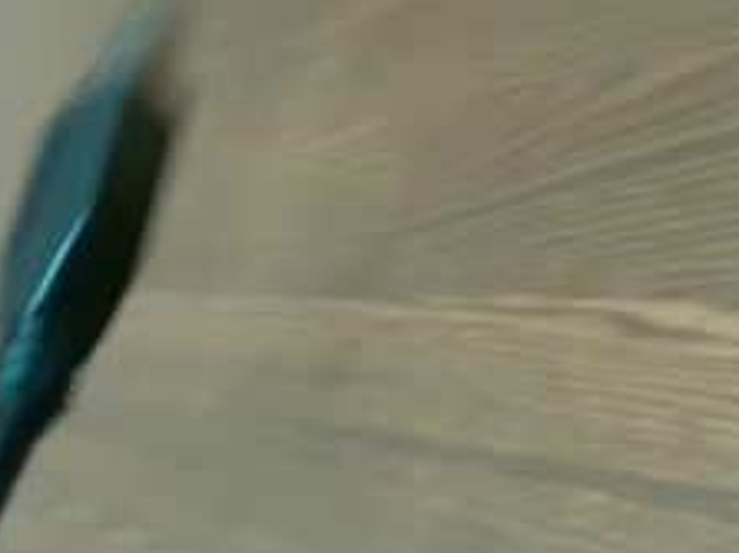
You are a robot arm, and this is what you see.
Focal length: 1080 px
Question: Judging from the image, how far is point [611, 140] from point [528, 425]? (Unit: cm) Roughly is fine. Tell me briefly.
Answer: 14 cm or so.

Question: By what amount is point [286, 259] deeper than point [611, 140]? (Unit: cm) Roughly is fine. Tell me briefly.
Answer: Around 19 cm, I think.

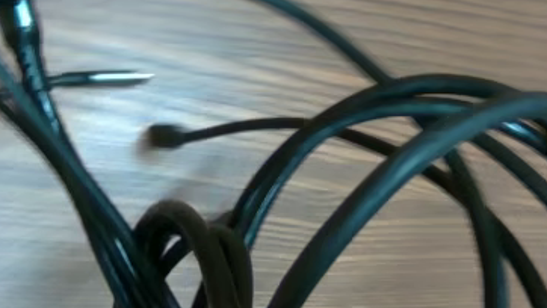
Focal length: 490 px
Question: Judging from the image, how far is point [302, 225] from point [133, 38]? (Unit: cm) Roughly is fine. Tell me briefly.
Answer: 14 cm or so.

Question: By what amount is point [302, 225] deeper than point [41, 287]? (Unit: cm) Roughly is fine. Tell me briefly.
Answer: Around 5 cm, I think.

